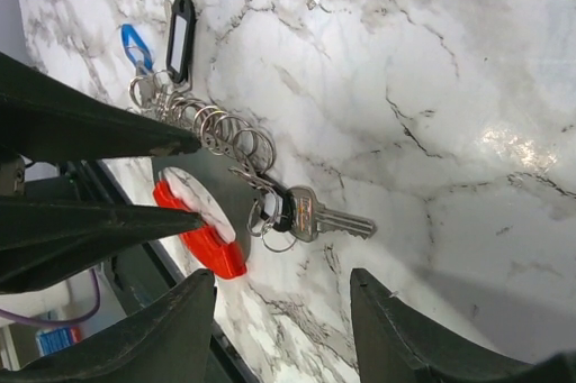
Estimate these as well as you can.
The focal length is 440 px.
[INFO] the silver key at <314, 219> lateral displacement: Right 1.3 centimetres
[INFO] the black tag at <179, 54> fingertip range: 16.6 centimetres
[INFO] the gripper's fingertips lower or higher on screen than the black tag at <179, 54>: Lower
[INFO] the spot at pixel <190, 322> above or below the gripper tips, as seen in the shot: Below
